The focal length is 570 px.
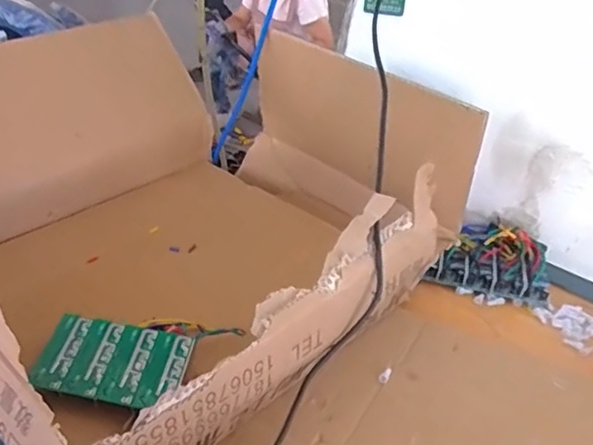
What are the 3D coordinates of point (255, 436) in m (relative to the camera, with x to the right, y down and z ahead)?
(-0.041, 0.202, 0.528)

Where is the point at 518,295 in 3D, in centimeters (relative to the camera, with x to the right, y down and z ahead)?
(26.8, 9.4, 76.7)

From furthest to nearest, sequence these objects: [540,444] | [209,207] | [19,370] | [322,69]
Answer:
[322,69] → [209,207] → [540,444] → [19,370]

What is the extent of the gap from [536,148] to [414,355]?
1.148 feet

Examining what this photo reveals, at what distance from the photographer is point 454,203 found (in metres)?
0.690

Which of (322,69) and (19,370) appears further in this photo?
(322,69)

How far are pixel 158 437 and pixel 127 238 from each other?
31.6cm

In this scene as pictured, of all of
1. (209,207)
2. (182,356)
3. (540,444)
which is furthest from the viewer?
(209,207)

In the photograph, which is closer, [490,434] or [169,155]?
[490,434]

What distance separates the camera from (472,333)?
703mm

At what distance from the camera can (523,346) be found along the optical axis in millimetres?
697

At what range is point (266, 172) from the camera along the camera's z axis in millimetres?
916

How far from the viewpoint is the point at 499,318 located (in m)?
0.739

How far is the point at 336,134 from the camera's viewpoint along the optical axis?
904 millimetres

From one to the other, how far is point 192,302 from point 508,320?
15.03 inches

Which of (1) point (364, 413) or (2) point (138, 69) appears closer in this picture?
(1) point (364, 413)

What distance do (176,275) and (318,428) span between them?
0.246m

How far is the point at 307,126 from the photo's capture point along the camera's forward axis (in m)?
0.896

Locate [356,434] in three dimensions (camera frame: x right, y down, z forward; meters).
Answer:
(0.053, 0.203, 0.551)

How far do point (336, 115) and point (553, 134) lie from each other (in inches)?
11.25

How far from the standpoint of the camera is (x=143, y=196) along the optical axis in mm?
732

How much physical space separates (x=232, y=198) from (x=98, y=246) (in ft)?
0.665

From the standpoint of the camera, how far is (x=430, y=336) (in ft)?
2.240
